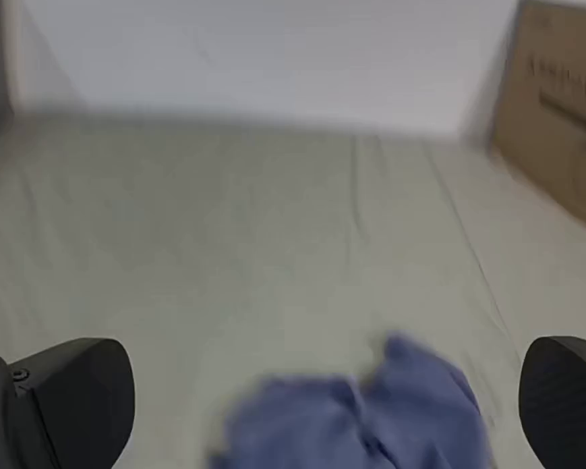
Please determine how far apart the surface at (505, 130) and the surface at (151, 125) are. 102.5 cm.
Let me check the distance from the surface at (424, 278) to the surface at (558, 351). 48.5 cm.
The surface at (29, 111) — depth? 81.1 cm.
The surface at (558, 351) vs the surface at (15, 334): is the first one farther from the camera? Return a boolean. False
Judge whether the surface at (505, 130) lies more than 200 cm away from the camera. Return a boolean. False
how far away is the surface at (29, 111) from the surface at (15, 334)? 72.0 cm.
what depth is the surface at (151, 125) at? 83.9 cm.
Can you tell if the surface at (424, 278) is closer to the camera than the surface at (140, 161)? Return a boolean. True
